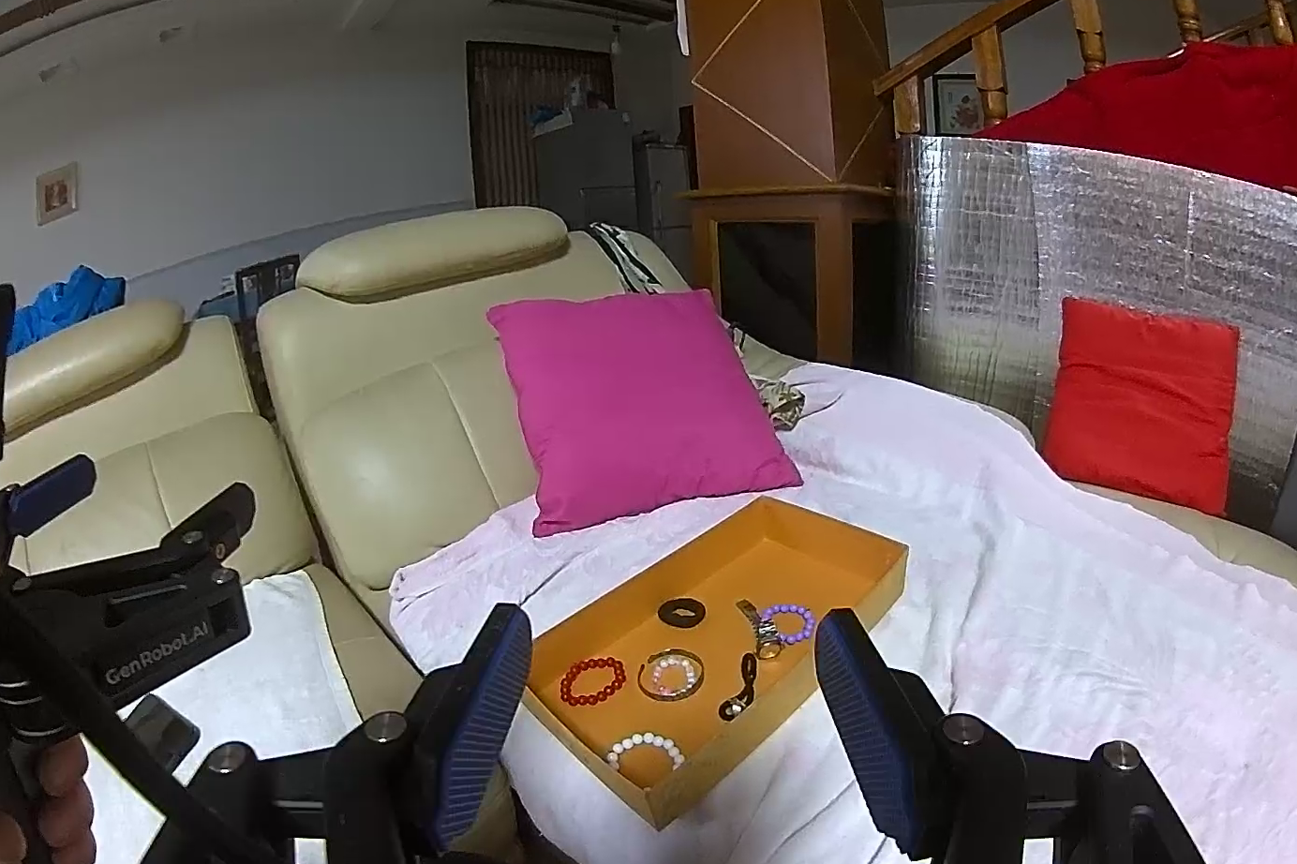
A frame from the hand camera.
For the magenta square cushion, the width is 35.8 cm.
Comparing the box at pixel x=770, y=553 and the white blanket at pixel x=1051, y=612, the more distant object is the box.
